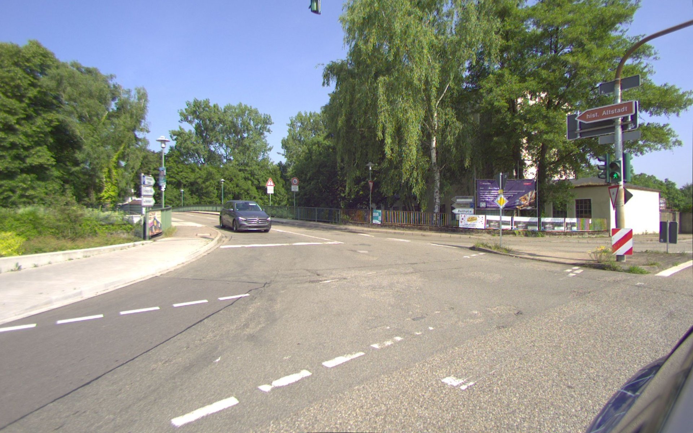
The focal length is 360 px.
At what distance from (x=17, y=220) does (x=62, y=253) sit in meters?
15.1

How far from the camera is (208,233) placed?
49.5ft

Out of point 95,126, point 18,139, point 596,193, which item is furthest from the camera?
point 95,126

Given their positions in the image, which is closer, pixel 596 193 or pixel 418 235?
pixel 418 235

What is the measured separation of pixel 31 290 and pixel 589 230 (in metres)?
29.3

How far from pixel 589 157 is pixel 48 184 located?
4518cm

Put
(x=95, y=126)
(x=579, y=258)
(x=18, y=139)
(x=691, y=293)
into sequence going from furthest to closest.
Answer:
(x=95, y=126) → (x=18, y=139) → (x=579, y=258) → (x=691, y=293)

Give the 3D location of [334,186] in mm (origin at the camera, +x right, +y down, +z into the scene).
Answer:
(-763, -2451, 35657)

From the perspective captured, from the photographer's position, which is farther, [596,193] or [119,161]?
[119,161]

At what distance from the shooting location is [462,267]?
31.0 ft

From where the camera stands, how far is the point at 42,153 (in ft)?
110

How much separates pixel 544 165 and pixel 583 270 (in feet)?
50.2

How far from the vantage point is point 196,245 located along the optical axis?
440 inches

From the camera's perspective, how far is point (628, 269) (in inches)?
383

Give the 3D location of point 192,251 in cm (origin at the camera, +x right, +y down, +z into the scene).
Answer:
(-426, 106, 1018)

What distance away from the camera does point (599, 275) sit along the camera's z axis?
873 centimetres

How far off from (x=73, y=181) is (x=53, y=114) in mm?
7165

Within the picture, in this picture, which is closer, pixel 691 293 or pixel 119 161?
pixel 691 293

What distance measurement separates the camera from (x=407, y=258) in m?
10.8

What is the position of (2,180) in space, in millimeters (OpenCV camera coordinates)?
(-30498, -2778, 32184)

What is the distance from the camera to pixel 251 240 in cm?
1406

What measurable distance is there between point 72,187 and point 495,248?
42689mm

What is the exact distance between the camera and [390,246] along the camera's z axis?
43.6ft
